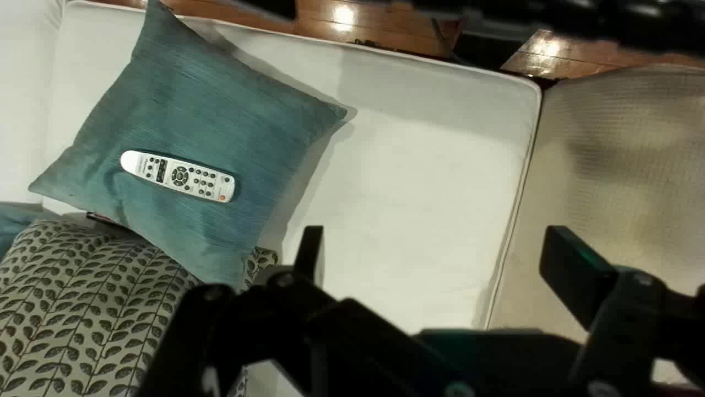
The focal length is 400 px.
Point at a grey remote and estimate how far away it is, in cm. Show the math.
Position in the image: (179, 177)
Edge pixels: (120, 157), (234, 192)
Size in pixels = √((234 − 120)² + (192 − 157)²) = 119 px
True size ≈ 17.0 cm
Distance from the camera = focal length × true size / size in pixels = 400 × 17.0 / 119 = 57.1 cm
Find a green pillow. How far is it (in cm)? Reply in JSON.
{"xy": [221, 105], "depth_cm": 61.6}
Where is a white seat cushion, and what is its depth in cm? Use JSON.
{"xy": [418, 182], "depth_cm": 71.6}
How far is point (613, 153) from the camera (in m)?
0.524
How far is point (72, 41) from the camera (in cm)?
79.3
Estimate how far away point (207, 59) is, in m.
0.634
